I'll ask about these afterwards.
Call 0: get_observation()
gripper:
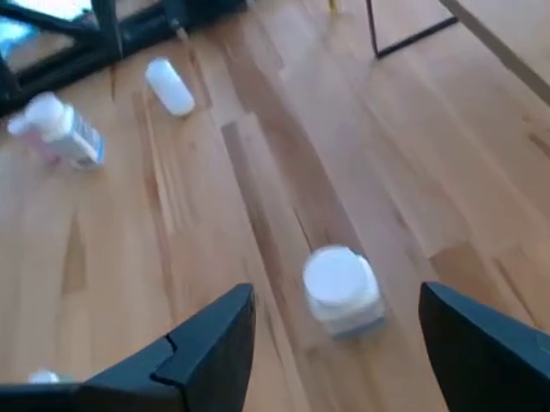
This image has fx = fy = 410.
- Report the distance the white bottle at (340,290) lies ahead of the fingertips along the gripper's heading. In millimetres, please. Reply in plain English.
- 131 mm.
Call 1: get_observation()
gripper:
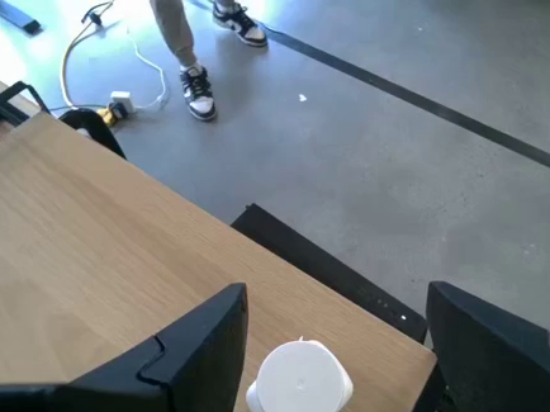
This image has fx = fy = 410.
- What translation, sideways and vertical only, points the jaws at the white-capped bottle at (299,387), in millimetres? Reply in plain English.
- 13 mm to the left and 74 mm down, roughly.
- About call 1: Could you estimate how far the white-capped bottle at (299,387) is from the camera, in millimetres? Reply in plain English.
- 181 mm from the camera.
